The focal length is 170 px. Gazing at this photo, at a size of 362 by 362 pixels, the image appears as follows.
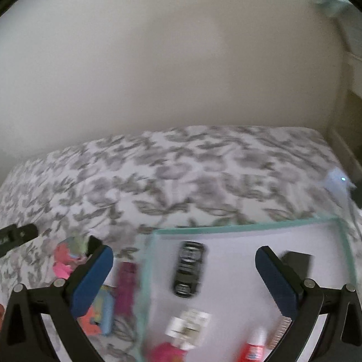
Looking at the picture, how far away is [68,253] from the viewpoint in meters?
0.193

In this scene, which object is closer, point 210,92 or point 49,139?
point 210,92

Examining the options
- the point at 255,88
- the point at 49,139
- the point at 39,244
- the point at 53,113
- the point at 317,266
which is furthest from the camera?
the point at 49,139

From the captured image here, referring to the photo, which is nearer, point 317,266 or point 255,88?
point 317,266

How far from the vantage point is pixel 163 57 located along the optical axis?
0.332 metres

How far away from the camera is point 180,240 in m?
0.230

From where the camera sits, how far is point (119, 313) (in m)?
0.163

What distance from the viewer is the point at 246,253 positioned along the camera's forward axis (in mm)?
202

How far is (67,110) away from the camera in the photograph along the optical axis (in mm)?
424

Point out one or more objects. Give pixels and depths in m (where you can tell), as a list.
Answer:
- red-and-white glue bottle (255,344)
- black block (298,260): 0.155 m
- tray (235,229): 0.206 m
- black toy car (188,269): 0.177 m

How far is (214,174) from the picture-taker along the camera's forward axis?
0.988 feet

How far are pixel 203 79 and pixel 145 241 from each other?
38.0 centimetres

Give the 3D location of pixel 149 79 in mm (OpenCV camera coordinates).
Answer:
(-80, -258, 376)

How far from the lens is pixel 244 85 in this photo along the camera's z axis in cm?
36.4

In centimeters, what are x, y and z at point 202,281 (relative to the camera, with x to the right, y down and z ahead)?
(2.8, 12.6, 18.8)

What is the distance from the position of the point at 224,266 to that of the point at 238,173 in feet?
0.544

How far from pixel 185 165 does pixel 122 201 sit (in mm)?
137

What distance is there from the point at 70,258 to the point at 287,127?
59.4 centimetres
